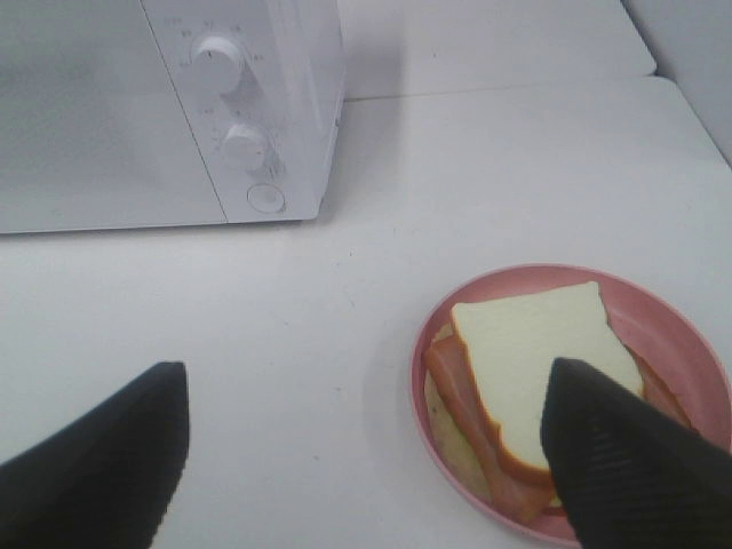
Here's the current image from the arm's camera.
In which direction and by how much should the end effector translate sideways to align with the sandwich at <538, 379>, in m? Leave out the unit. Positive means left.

-0.118

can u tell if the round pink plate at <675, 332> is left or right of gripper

right

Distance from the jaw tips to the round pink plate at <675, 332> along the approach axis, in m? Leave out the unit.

0.261

